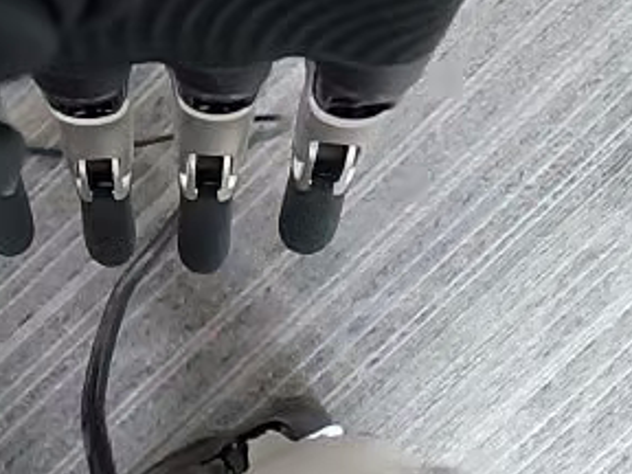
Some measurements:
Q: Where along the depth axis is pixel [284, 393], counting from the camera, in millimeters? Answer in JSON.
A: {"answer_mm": 571}
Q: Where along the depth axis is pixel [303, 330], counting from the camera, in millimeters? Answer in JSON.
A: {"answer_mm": 578}
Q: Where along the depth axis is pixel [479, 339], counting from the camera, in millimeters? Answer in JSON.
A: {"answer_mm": 604}
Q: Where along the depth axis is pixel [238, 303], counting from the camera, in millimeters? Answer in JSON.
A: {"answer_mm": 571}
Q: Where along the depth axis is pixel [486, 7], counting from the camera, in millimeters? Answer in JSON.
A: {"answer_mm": 630}
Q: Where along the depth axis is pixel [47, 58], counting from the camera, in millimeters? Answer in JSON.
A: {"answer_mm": 65}
